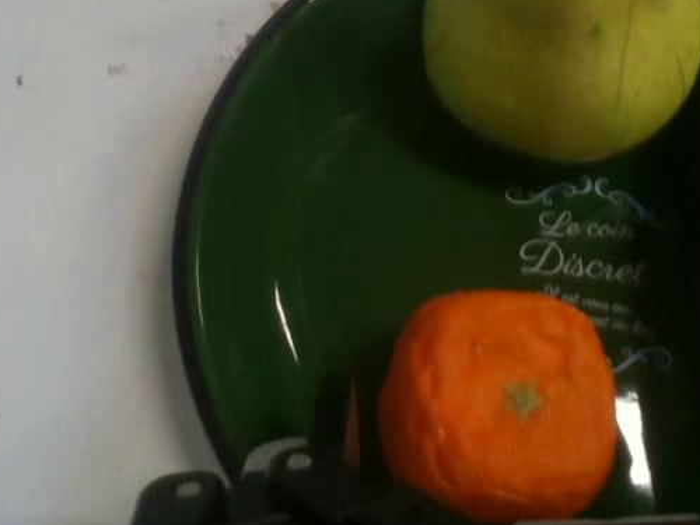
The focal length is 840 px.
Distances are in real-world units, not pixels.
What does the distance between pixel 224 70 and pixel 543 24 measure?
11.1 cm

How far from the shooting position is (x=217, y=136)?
233mm

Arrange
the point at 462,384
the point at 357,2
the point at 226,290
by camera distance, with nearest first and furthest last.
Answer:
1. the point at 462,384
2. the point at 226,290
3. the point at 357,2

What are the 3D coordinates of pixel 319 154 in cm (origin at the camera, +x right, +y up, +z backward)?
(-0.9, 3.3, -25.8)

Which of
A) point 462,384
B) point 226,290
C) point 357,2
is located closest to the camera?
point 462,384

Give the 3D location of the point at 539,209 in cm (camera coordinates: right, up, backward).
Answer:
(5.9, 1.6, -25.9)

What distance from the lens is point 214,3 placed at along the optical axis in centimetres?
28.4

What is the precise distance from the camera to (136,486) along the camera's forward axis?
0.766ft

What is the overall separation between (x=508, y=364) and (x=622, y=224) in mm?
84

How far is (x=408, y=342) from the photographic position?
20.9 centimetres

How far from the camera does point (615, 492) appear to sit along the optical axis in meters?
0.231

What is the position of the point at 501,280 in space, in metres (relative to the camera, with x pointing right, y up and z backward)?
(0.045, -0.005, -0.251)

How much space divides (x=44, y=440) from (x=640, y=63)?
0.188 meters

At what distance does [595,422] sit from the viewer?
0.195m

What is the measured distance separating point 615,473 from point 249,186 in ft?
0.423

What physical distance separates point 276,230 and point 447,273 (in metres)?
0.052

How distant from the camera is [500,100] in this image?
22.9 cm

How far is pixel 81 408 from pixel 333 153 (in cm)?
10.3

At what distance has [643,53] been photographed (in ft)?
0.700

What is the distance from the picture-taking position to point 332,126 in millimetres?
260

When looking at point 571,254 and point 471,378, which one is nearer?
point 471,378

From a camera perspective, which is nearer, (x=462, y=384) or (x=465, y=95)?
(x=462, y=384)

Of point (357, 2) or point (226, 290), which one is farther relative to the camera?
point (357, 2)
